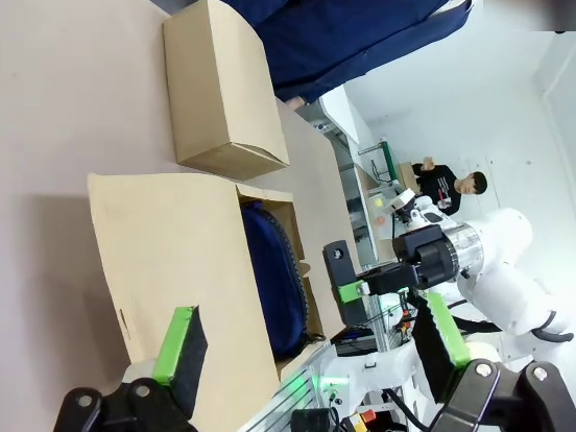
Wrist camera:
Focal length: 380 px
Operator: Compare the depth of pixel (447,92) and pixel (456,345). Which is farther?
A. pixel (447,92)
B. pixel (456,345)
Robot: A.
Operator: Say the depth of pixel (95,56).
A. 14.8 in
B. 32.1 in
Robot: A.
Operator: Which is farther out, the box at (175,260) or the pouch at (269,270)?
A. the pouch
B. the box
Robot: A.
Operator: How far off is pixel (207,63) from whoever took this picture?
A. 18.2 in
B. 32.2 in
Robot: A.
